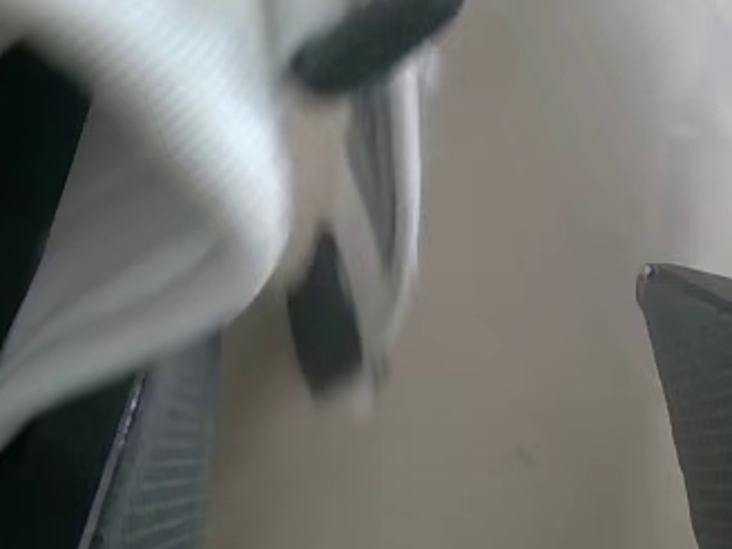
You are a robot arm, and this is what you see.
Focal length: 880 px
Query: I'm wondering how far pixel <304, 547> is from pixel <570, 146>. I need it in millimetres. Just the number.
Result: 119
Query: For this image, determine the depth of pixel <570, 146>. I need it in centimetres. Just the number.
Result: 19.9
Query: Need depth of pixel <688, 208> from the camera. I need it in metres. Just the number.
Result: 0.220
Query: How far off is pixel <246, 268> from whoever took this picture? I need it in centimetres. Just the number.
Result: 6.8
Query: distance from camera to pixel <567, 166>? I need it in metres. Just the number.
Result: 0.195
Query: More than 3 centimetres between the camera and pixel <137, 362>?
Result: Yes.
